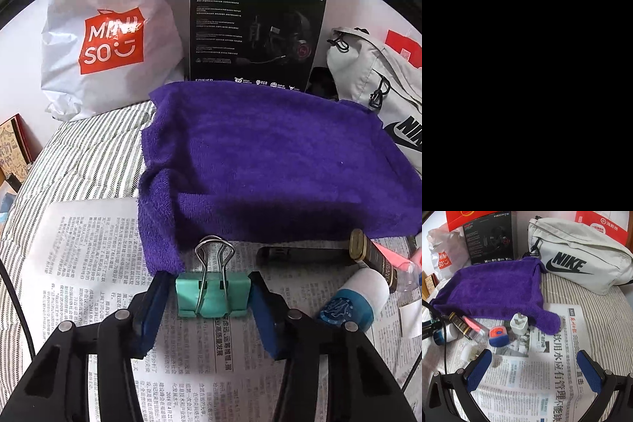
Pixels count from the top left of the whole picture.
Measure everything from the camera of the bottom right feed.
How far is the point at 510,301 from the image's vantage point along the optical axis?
229 millimetres

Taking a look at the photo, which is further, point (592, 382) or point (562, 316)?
point (562, 316)

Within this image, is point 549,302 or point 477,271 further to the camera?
point 477,271

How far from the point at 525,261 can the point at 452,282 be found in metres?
0.28

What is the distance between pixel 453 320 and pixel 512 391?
187 mm

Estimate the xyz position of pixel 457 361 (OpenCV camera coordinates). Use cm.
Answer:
(-14.4, 8.8, 15.1)

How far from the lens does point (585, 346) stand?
160mm

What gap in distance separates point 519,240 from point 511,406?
555 mm

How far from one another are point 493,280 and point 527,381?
0.937ft

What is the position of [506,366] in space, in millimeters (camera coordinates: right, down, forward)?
(-37, 83, 150)

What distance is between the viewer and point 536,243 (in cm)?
23.8

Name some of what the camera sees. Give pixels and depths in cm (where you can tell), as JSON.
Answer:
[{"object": "clear pink-filled case", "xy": [475, 328]}, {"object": "black headset box", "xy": [490, 238]}, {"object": "striped bedding", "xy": [613, 324], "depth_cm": 18.7}, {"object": "newspaper", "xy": [532, 381], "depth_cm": 13.1}, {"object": "white plug adapter", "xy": [519, 323], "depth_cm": 16.8}, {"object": "white Nike bag", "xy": [581, 261], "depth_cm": 20.4}]

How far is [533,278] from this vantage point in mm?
251

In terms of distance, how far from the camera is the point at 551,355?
0.16m

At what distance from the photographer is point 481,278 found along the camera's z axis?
305 mm

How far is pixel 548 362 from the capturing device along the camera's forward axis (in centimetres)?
15.0

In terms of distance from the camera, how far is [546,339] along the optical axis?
177mm

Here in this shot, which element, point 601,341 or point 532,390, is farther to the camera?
point 601,341
